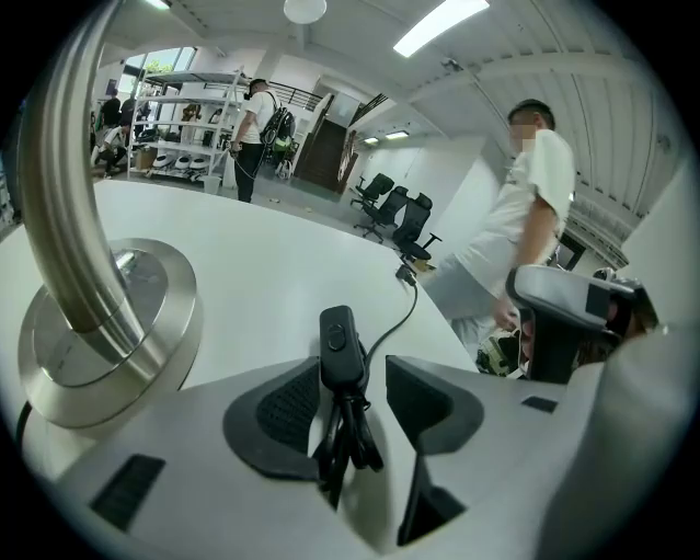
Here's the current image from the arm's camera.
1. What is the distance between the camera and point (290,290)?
Somewhere near 0.172m.
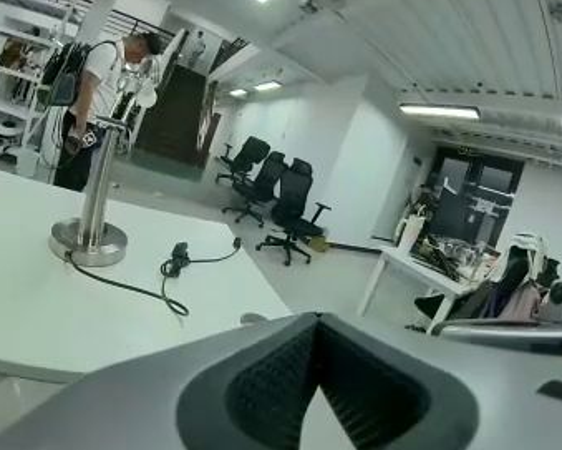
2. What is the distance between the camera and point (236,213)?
Somewhere near 3.857m.
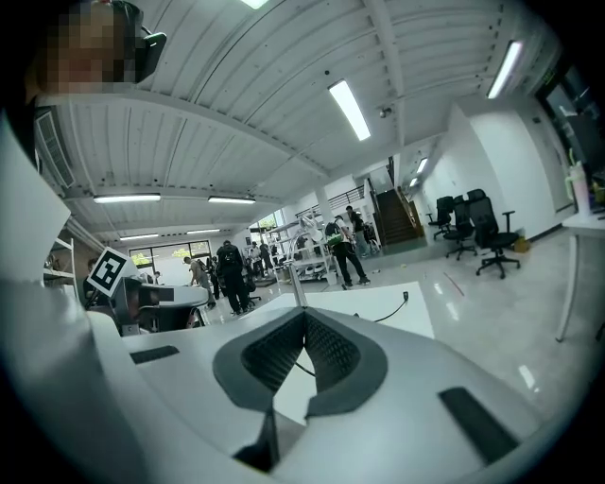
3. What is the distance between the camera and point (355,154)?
Somewhere near 3.040m.
